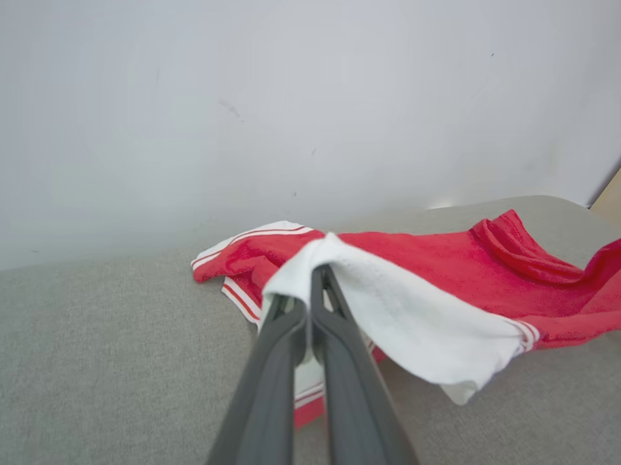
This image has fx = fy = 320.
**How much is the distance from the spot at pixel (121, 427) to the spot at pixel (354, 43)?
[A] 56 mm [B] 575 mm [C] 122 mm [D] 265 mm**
B

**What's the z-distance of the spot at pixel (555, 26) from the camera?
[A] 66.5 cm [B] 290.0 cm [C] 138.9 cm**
A

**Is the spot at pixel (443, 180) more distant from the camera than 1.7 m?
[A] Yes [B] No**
B

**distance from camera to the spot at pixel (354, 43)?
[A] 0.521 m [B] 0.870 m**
A

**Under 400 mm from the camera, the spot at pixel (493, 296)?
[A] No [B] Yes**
B

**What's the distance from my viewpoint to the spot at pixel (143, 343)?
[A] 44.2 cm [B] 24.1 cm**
B

